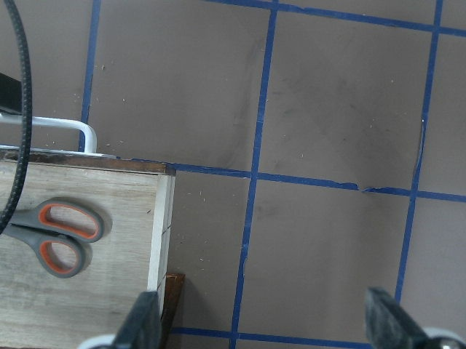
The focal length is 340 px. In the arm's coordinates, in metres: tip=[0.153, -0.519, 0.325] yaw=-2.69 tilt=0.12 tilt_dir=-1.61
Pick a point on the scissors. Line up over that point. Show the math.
Scissors: at (33, 225)
Spot straight below the gripper: (232, 215)
Error right in the picture ≈ -0.212 m
Error up in the picture ≈ 0.010 m (measured in the arm's xy plane; from this camera angle, the point appears below the landing spot)
Picture right, in the arm's axes = (cos(yaw), sin(yaw)) = (cos(-2.69), sin(-2.69)) = (-0.900, -0.436)
Picture up, in the arm's axes = (-sin(yaw), cos(yaw)) = (0.436, -0.900)
Move = error right × picture right + error up × picture up = -0.212 × (-0.900, -0.436) + 0.010 × (0.436, -0.900) = (0.195, 0.083) m
New position = tip + move = (0.153, -0.519) + (0.195, 0.083) = (0.348, -0.436) m
Distance to move = √(0.195² + 0.083²) = 0.212 m
Lined up before moving (within 0.02 m)? 0.212 ≥ 0.02, so no
